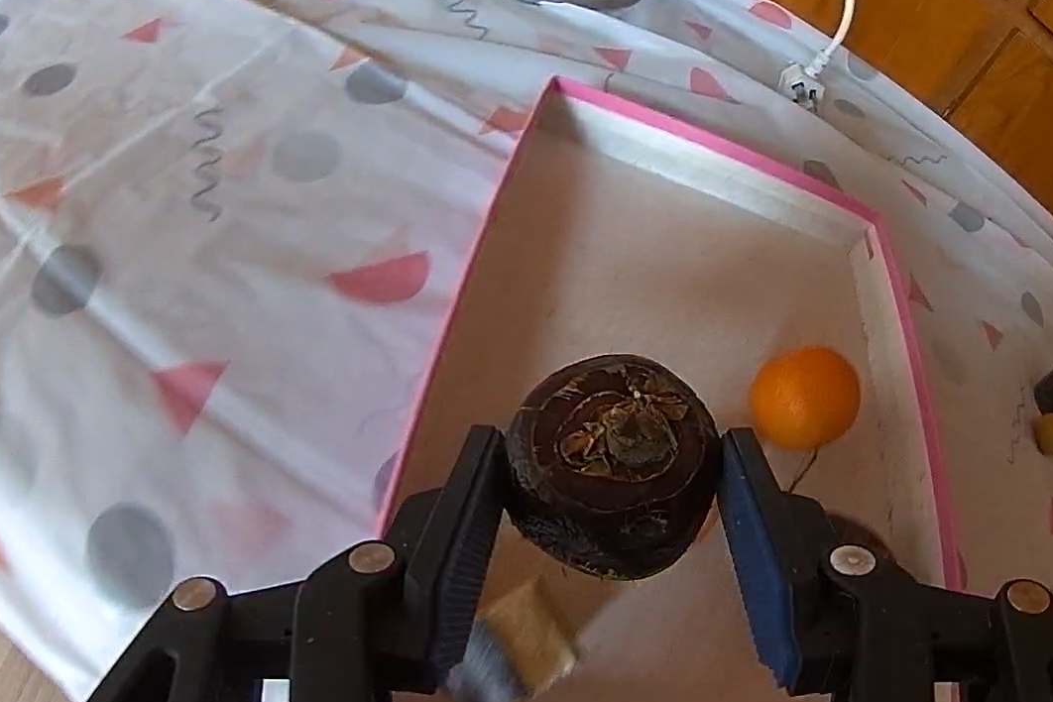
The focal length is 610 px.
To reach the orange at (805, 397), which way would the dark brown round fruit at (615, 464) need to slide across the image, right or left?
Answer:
right
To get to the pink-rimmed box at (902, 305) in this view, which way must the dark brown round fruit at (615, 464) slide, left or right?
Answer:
right
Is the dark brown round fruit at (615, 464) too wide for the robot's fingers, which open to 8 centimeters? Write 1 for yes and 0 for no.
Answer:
0
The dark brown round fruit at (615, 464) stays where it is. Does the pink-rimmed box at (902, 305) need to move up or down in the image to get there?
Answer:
down
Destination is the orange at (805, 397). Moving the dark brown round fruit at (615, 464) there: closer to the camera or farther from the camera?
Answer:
farther
